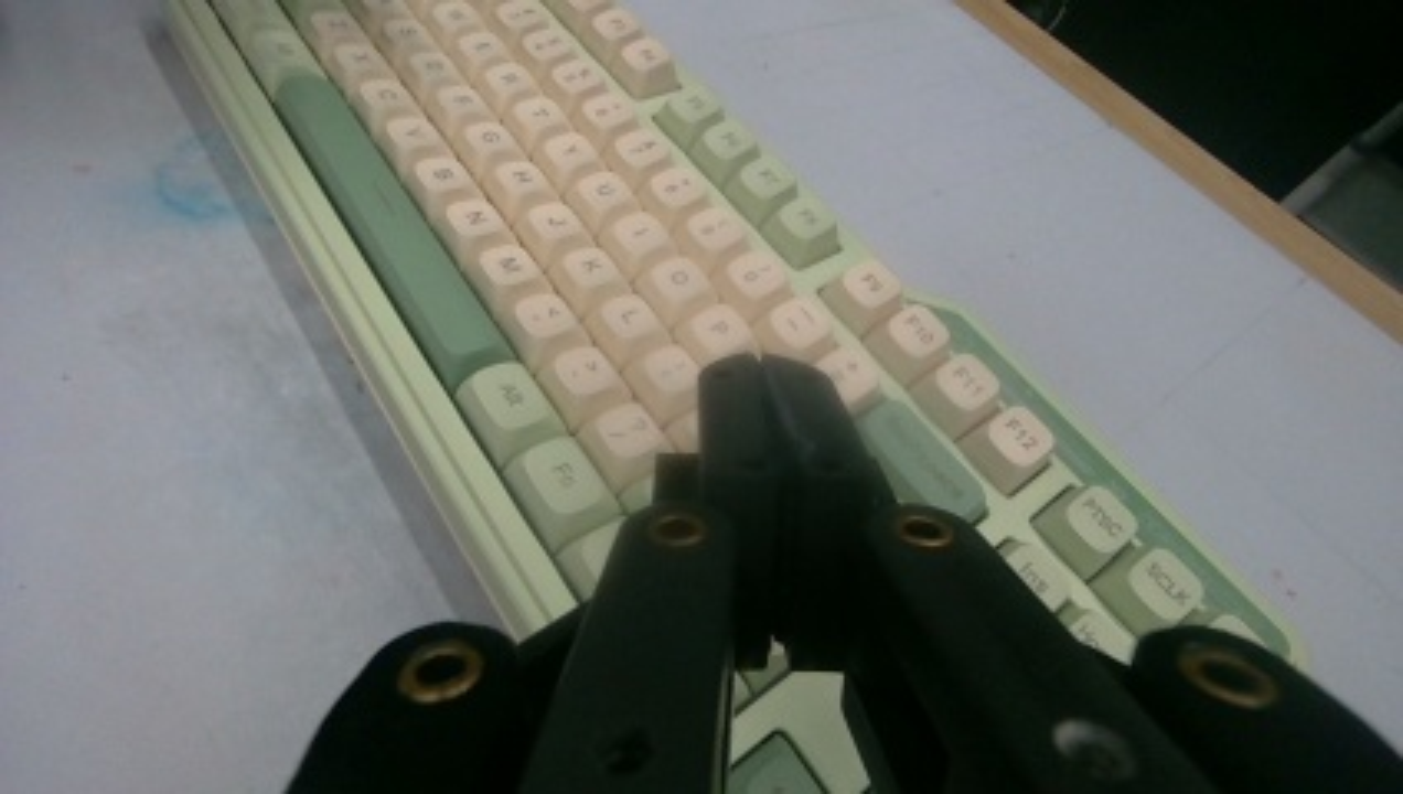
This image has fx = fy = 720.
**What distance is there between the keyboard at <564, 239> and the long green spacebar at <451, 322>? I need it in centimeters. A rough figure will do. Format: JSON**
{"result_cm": 4}

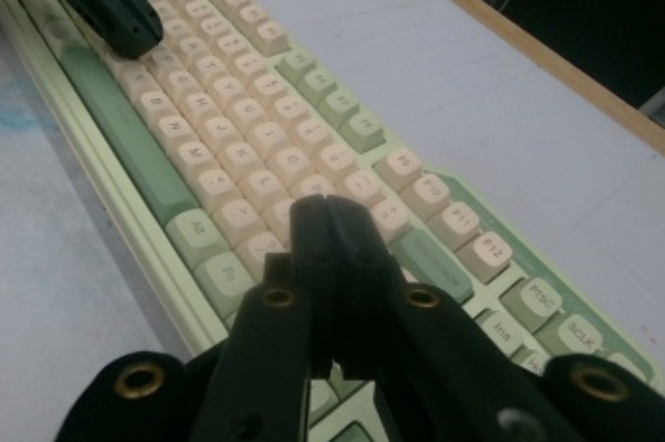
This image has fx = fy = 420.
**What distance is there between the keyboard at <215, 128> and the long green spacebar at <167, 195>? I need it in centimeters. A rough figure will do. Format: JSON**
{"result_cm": 5}

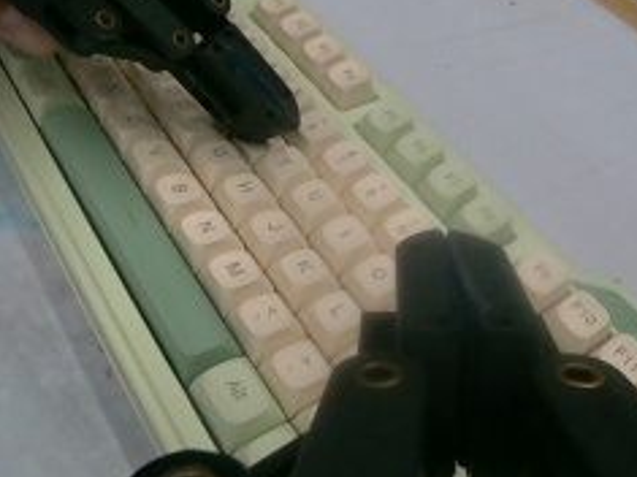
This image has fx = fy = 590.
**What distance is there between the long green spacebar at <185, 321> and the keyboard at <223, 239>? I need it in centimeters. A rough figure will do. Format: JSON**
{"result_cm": 3}

